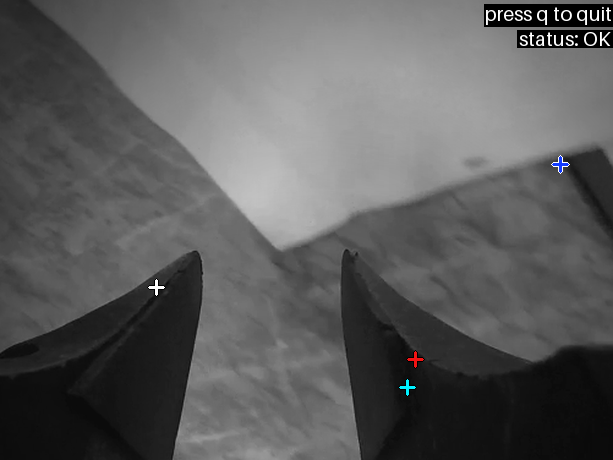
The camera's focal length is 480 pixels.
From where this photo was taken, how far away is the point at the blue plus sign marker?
16.6 cm
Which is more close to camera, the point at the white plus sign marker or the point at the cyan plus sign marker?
the point at the cyan plus sign marker
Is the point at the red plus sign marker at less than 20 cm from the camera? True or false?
true
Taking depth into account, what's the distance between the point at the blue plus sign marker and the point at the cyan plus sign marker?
13.0 cm
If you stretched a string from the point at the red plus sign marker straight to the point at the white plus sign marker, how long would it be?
6.5 cm
